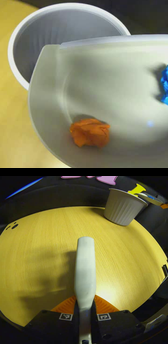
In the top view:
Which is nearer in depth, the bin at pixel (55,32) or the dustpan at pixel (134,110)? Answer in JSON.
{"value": "dustpan"}

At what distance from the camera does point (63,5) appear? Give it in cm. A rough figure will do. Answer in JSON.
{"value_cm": 26}

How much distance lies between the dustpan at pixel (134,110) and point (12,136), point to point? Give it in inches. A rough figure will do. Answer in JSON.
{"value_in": 15}

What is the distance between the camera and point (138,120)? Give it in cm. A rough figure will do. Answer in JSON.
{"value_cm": 15}

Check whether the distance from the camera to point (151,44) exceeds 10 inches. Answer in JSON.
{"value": false}

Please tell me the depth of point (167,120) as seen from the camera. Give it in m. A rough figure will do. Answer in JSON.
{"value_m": 0.13}

